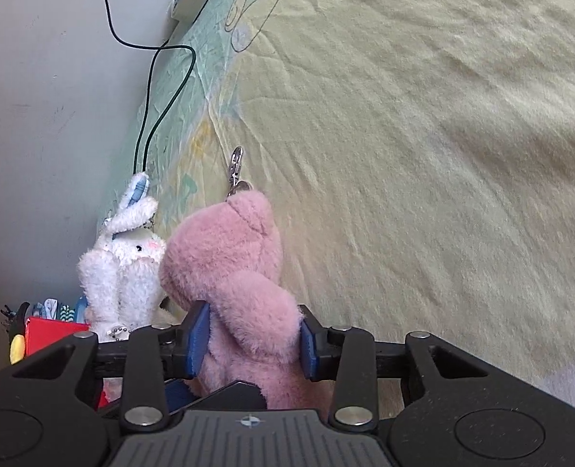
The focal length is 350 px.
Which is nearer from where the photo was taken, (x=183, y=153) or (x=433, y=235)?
(x=433, y=235)

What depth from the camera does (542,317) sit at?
0.283 feet

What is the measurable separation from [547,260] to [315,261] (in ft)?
0.353

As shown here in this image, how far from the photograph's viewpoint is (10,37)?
382mm

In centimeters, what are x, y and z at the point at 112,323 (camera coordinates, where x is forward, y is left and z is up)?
(22.1, 11.9, -6.3)

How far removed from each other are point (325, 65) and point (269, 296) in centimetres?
13.5

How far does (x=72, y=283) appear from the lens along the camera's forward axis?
957 millimetres

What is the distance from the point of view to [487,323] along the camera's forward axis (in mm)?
101

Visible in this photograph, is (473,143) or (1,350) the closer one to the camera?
(473,143)

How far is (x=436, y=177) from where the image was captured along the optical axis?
125mm

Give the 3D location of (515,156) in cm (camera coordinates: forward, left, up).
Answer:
(10.0, -7.6, 2.4)

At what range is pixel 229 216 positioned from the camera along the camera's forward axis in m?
0.144

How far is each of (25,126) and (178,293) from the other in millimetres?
629

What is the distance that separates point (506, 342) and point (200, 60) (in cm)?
39.0

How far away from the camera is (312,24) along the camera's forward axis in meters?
0.201

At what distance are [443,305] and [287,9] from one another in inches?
8.89

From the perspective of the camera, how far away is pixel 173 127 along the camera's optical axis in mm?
388

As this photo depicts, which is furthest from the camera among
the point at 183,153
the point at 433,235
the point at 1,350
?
the point at 1,350

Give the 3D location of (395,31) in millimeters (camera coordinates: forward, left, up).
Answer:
(147, -54, 95)

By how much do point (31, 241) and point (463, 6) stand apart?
998 millimetres

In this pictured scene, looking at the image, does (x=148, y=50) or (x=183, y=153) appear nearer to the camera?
(x=183, y=153)

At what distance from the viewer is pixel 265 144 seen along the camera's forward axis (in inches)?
8.86

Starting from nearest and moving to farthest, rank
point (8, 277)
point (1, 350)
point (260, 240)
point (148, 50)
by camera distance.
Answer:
1. point (260, 240)
2. point (148, 50)
3. point (8, 277)
4. point (1, 350)
